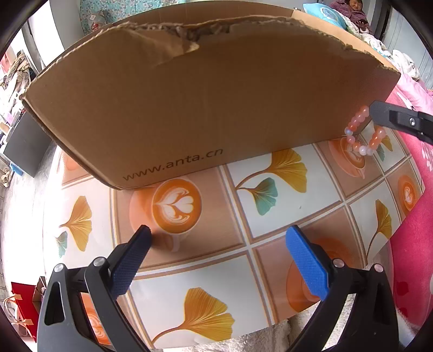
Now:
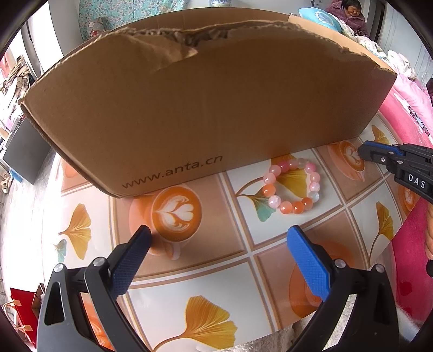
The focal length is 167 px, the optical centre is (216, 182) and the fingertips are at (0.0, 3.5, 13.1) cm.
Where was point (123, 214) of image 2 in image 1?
[124, 206]
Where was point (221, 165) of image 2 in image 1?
[221, 158]
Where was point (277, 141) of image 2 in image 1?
[278, 135]
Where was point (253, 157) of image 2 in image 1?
[254, 150]
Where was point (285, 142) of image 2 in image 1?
[286, 137]
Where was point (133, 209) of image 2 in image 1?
[133, 201]
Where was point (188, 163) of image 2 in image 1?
[189, 156]
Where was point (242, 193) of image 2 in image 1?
[242, 186]
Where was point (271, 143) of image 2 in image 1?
[272, 137]
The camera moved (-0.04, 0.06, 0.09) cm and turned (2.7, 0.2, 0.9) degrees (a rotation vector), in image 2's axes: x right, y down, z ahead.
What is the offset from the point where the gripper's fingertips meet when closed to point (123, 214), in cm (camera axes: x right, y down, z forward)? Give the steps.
Same point in image 1: (124, 206)
Lens distortion: too large to triangulate
Estimated depth: about 11.9 cm
Right of the camera: about -7.6 cm
Down from the camera: about 2.6 cm
From the fingertips = (right, down, depth) - fingertips = (-7.6, 2.6, 11.9) - (0.0, 3.5, 13.1) = (-7.6, -0.9, -1.2) cm
Between the fingers? no
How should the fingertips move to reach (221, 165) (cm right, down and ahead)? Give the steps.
Same point in image 1: (221, 158)
Lens distortion: small
Without the rotation = (221, 158) rotated by (-2.7, -0.2, -0.9) degrees = (220, 166)
Parallax in x = 220 - 221 = -1 px, too small to triangulate
Estimated depth: about 12.7 cm
Right of the camera = (x - centre x) * depth / focal length = (221 - 216) * 12.7 / 167 = 0.4 cm
Down from the camera = (y - centre y) * depth / focal length = (165 - 182) * 12.7 / 167 = -1.3 cm
From the fingertips = (right, down, depth) - fingertips = (0.4, -1.3, 12.7) - (0.0, 3.5, 13.1) = (0.4, -4.8, -0.4) cm
Between the fingers? no
